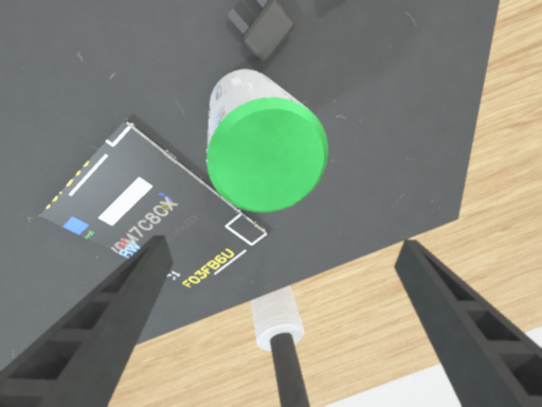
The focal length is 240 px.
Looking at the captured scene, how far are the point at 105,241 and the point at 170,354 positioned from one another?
6.942ft

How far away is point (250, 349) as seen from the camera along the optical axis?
2126 millimetres

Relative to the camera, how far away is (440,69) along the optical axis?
240mm

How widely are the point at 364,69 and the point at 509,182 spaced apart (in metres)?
1.96

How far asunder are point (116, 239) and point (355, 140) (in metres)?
0.28

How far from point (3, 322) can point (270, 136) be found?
17.54 inches

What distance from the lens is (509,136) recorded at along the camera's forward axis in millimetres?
1335

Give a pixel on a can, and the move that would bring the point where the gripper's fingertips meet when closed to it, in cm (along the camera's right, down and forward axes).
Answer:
[263,143], offset (-0.8, -4.6, 3.5)

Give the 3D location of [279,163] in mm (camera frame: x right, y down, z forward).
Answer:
(5, -21, 127)

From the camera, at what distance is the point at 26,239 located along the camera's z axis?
10.09 inches

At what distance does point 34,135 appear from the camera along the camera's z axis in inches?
8.04

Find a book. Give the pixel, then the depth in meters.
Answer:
(151,202), 0.250 meters

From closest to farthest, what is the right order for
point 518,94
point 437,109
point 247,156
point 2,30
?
point 247,156 < point 2,30 < point 437,109 < point 518,94

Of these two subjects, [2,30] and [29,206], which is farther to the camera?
[29,206]

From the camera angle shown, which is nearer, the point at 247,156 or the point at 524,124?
the point at 247,156

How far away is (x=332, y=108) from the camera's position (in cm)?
24.1

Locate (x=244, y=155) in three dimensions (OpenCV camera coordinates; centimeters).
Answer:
(-1.4, -2.4, 12.1)

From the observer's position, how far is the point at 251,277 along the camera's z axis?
36.2 centimetres

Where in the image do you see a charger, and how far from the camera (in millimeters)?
(265, 29), 181 millimeters

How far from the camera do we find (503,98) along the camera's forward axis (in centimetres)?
119.1
